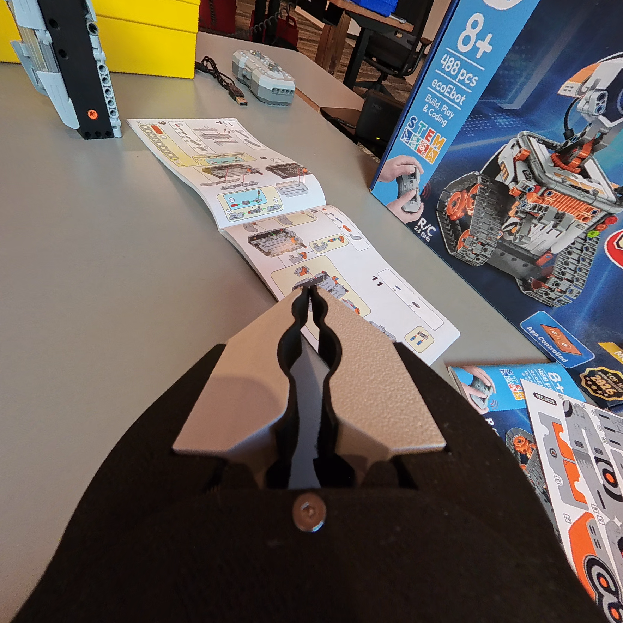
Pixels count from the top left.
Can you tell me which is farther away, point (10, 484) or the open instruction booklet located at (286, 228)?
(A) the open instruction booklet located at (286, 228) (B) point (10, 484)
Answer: A
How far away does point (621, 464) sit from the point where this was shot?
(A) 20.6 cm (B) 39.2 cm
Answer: A
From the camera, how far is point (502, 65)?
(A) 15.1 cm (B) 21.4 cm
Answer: B
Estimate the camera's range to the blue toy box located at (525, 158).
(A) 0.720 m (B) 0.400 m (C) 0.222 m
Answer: C
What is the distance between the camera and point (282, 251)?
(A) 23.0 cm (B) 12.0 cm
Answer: A
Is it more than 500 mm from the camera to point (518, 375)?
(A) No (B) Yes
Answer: A
